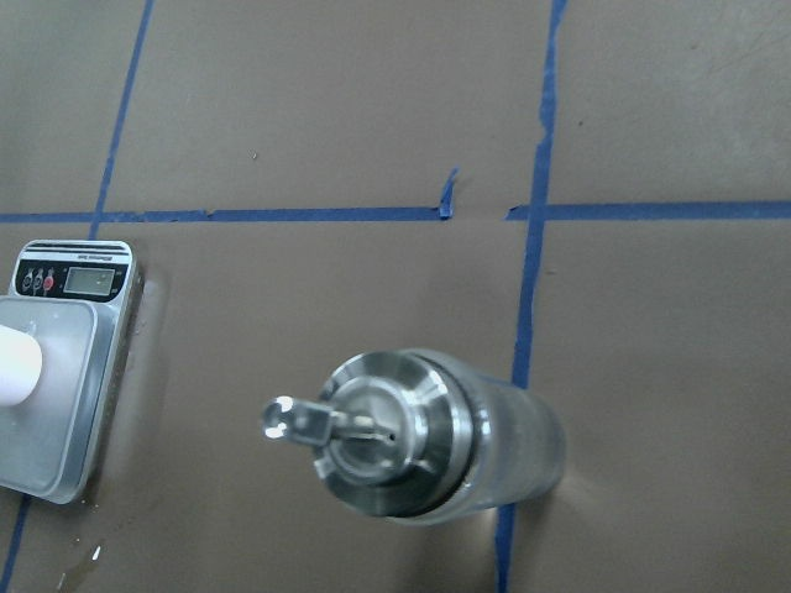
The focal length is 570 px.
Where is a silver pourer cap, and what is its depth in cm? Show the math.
Position in the image: (388, 435)
Endpoints: (328, 380), (454, 488)
Span in pixels = √((454 − 328)² + (488 − 380)²) = 166 px
True span ≈ 5.3 cm
Depth = focal length × true span ÷ span in pixels = 570 × 5.3 ÷ 166 = 18.2 cm
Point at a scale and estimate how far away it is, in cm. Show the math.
Position in the image: (72, 297)
Endpoints: (26, 492), (82, 241)
Span in pixels = √((82 − 26)² + (492 − 241)²) = 257 px
True span ≈ 20.0 cm
Depth = focal length × true span ÷ span in pixels = 570 × 20.0 ÷ 257 = 44.4 cm
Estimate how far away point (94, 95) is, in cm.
55.7
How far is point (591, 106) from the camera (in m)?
0.347
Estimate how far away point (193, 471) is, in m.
0.406
